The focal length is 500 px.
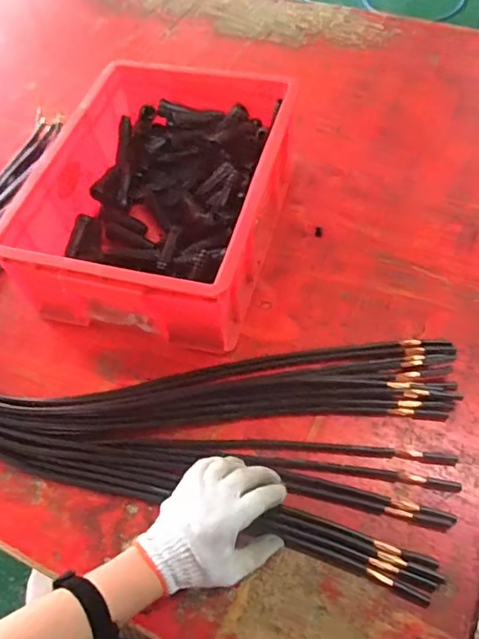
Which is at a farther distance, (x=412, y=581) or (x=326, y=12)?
(x=326, y=12)

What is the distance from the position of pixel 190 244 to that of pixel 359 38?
0.65m

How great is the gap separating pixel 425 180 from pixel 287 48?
45.1 cm

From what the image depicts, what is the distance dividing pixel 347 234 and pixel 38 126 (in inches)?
22.89

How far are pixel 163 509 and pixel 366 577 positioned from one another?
22.5 centimetres

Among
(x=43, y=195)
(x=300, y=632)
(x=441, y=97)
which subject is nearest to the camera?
(x=300, y=632)

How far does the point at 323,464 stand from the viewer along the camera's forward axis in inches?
22.42

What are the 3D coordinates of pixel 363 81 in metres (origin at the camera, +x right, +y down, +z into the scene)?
(0.229, -0.436, 0.958)

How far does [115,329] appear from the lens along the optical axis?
0.68 m

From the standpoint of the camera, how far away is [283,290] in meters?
0.71

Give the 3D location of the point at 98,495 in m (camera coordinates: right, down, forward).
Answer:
(-0.163, 0.204, 0.573)

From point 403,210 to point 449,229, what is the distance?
7.4 cm

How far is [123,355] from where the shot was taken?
0.66 meters

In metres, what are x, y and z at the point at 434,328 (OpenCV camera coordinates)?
(0.257, 0.013, 0.665)

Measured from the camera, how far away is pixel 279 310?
0.69 m

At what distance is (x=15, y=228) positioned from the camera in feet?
2.12

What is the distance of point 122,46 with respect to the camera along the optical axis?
1.08 meters

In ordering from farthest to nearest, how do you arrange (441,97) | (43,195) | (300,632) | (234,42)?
(234,42), (441,97), (43,195), (300,632)

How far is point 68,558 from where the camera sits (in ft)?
1.81

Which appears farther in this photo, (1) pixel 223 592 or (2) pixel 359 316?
(2) pixel 359 316

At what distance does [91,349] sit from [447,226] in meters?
0.54

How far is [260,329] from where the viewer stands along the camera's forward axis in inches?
26.83
